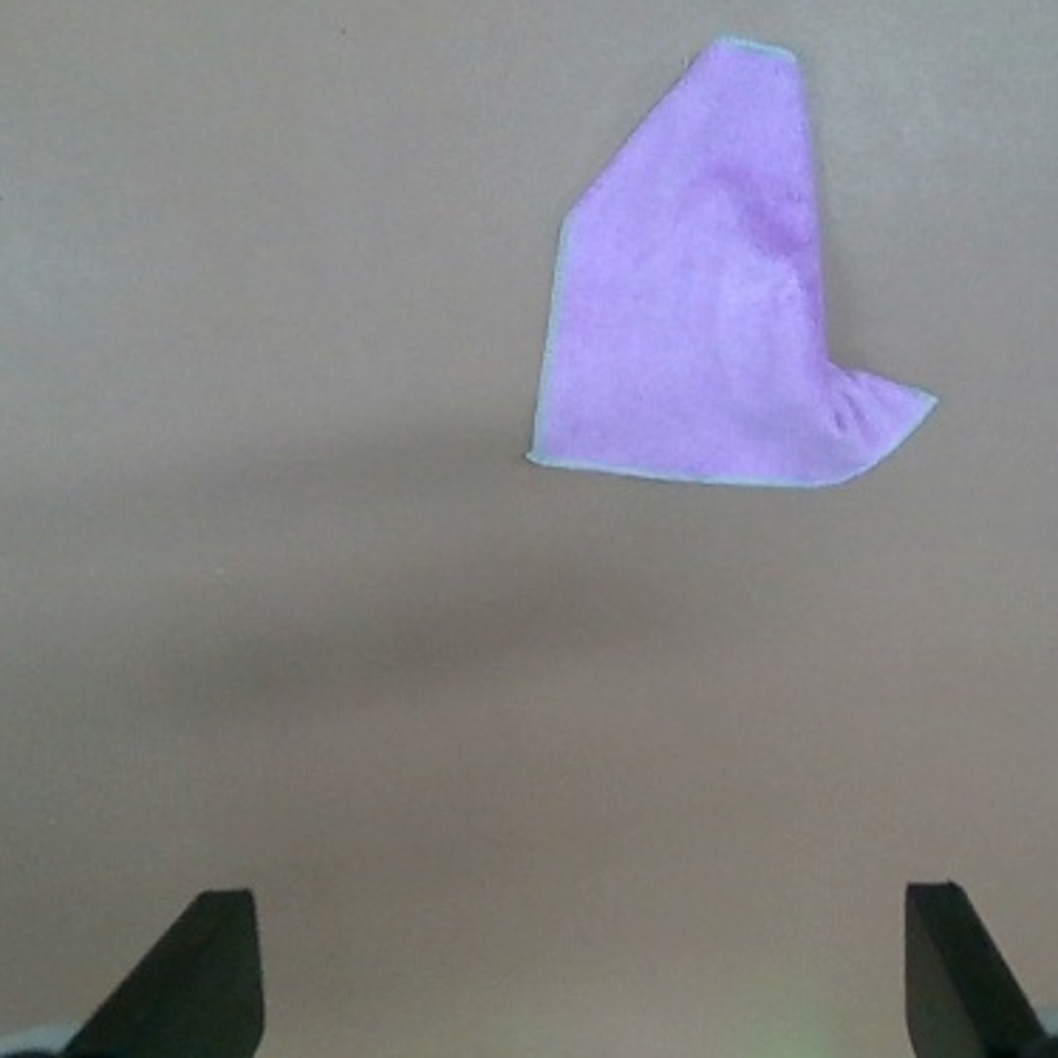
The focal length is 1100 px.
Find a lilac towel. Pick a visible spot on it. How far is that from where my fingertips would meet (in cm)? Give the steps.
Where the fingertips would meet: at (585, 898), depth ≈ 16.4 cm
Lilac towel: at (691, 369), depth ≈ 60.4 cm
Forward = object depth − fingertip depth = 60.4 − 16.4 = 44.0 cm
Right of the fingertips ≈ 3.0 cm
Down from the fingertips ≈ -13.2 cm
Straight-line distance = √(forward² + right² + down²) = √(44.0² + 3.0² + (-13.2)²) = 46.0 cm
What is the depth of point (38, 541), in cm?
62.8
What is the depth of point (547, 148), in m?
0.581
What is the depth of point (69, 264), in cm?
59.3
